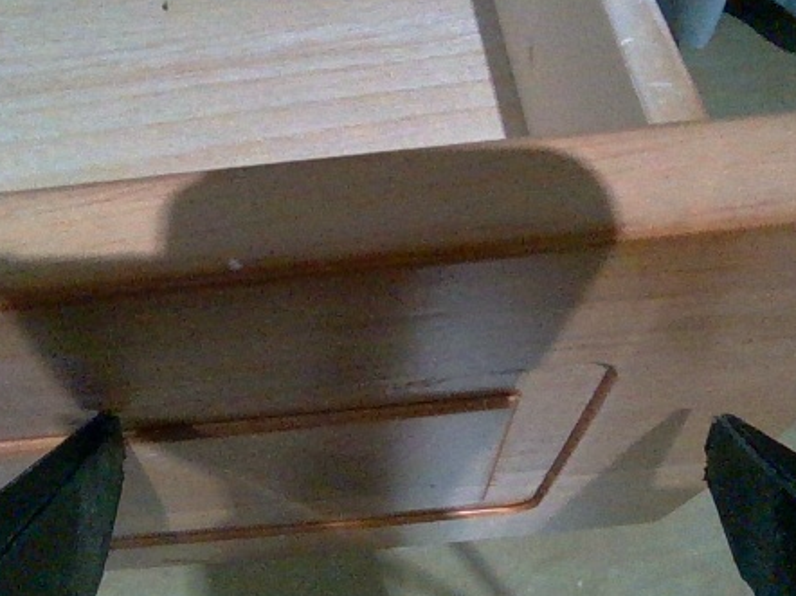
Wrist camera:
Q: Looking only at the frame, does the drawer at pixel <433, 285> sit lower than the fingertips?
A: No.
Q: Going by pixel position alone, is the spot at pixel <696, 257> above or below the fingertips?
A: Above.
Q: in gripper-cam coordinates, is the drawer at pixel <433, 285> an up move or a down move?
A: Up.
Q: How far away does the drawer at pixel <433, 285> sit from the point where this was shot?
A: ~7.4 centimetres.
